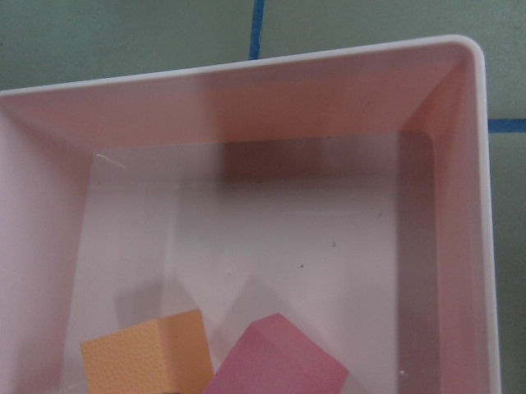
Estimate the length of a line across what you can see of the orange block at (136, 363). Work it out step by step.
Physical size ≈ 8.3 cm
Edges: (86, 374), (207, 349)
Size in pixels = √((207 − 86)² + (374 − 349)²) = 124 px
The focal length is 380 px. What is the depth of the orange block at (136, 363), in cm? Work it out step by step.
Depth = focal length × physical size / size in pixels = 380 × 8.3 / 124 = 25.4 cm
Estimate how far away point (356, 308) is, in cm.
26.8
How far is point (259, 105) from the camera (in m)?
0.26
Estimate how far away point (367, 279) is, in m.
0.27
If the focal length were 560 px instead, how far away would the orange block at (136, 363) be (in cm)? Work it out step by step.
Depth = focal length × physical size / size in pixels = 560 × 8.3 / 124 = 37.5 cm
